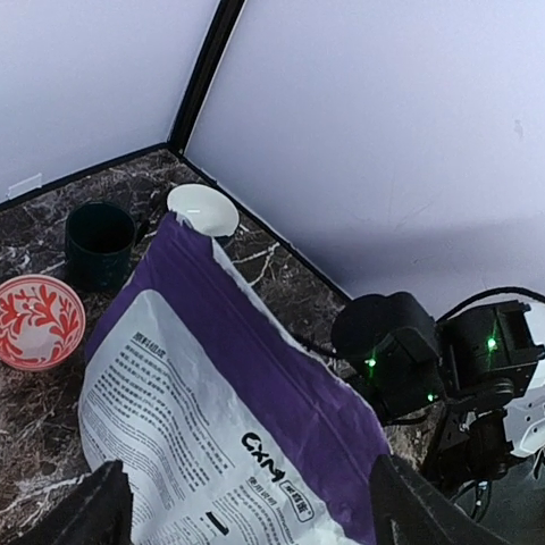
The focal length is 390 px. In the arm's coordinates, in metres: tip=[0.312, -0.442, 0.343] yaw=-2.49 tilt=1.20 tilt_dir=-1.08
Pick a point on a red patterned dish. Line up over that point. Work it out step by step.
Red patterned dish: at (34, 320)
Spot straight below the gripper: (125, 536)
Offset right in the picture: about -0.142 m
Offset up in the picture: about 0.213 m
Picture right, in the arm's axes = (cos(yaw), sin(yaw)) = (cos(-2.49), sin(-2.49)) = (-0.795, -0.606)
Picture up, in the arm's axes = (-sin(yaw), cos(yaw)) = (0.606, -0.795)
Move = offset right * picture right + offset up * picture up = -0.142 * (-0.795, -0.606) + 0.213 * (0.606, -0.795) = (0.242, -0.083) m
Goal = tip + move = (0.312, -0.442) + (0.242, -0.083) = (0.554, -0.525) m
Length of the move = sqrt(0.242^2 + (-0.083)^2) = 0.256 m
Lined up to begin with (within 0.02 m)? 0.256 >= 0.02, so no
